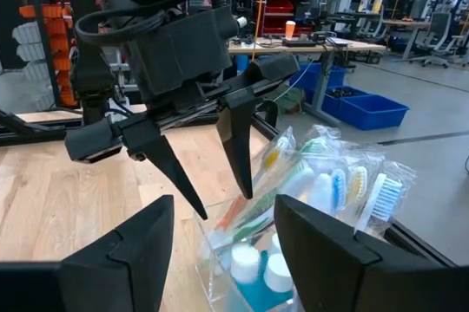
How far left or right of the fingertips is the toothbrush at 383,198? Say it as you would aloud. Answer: Right by eleven centimetres.
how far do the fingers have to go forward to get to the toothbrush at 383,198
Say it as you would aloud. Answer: Six centimetres.
